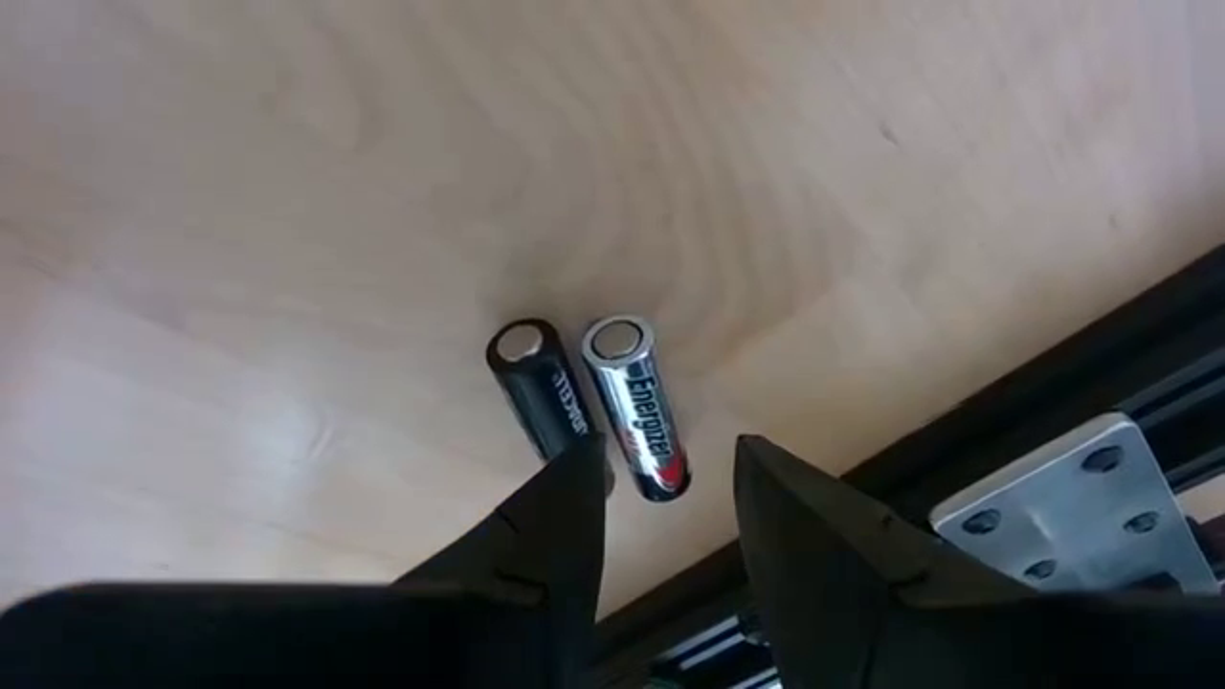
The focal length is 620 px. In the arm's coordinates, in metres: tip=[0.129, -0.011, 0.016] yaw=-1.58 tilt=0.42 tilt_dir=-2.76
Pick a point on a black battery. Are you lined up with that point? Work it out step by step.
Black battery: at (548, 399)
Where the gripper would land: (660, 394)
Gap right in the picture ~ -0.021 m
Gap up in the picture ~ 0.004 m
Picture right, in the arm's axes = (cos(yaw), sin(yaw)) = (cos(-1.58), sin(-1.58)) = (-0.009, -1.000)
Picture up, in the arm's axes = (-sin(yaw), cos(yaw)) = (1.000, -0.009)
Move = gap right * picture right + gap up * picture up = -0.021 * (-0.009, -1.000) + 0.004 * (1.000, -0.009) = (0.004, 0.021) m
New position = tip + move = (0.129, -0.011) + (0.004, 0.021) = (0.133, 0.010) m
Distance to move = sqrt(0.004**2 + 0.021**2) = 0.021 m
Lined up (within 0.02 m)? 0.021 >= 0.02, so no
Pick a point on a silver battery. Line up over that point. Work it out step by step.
Silver battery: at (636, 404)
Where the gripper would land: (660, 394)
Gap right in the picture ~ -0.004 m
Gap up in the picture ~ -0.001 m
Picture right, in the arm's axes = (cos(yaw), sin(yaw)) = (cos(-1.58), sin(-1.58)) = (-0.009, -1.000)
Picture up, in the arm's axes = (-sin(yaw), cos(yaw)) = (1.000, -0.009)
Move = gap right * picture right + gap up * picture up = -0.004 * (-0.009, -1.000) + (-0.001) * (1.000, -0.009) = (-0.001, 0.004) m
New position = tip + move = (0.129, -0.011) + (-0.001, 0.004) = (0.128, -0.007) m
Distance to move = sqrt((-0.001)**2 + 0.004**2) = 0.004 m
Lined up to begin with (within 0.02 m)? 0.004 < 0.02, so yes
